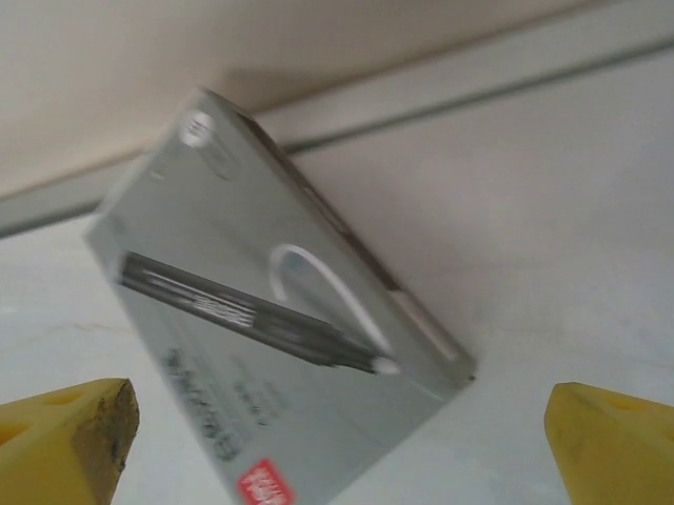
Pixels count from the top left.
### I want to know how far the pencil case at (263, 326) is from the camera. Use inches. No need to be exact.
6 in

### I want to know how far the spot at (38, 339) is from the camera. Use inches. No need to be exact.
9 in

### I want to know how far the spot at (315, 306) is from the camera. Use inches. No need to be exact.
5 in

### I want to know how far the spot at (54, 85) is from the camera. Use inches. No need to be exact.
7 in

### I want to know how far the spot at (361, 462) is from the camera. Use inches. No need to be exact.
5 in

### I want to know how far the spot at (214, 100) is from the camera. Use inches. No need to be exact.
7 in

